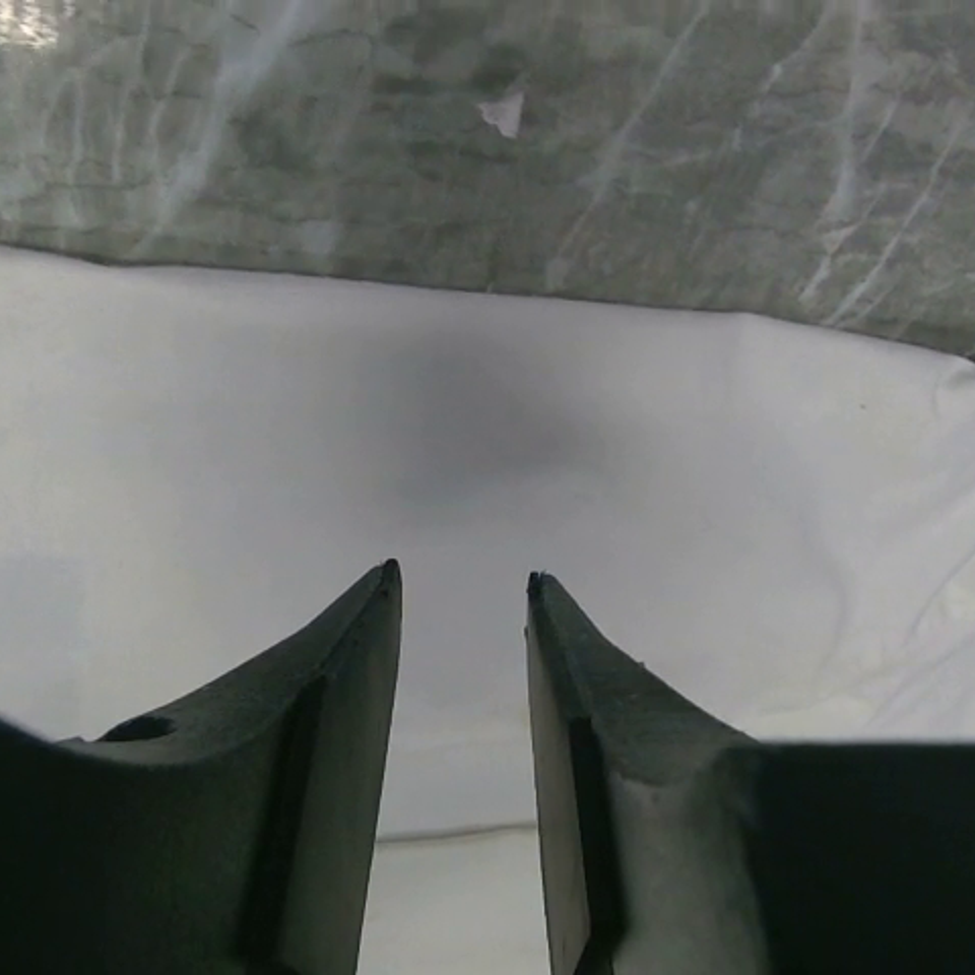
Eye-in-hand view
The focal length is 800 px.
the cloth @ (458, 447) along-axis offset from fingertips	2in
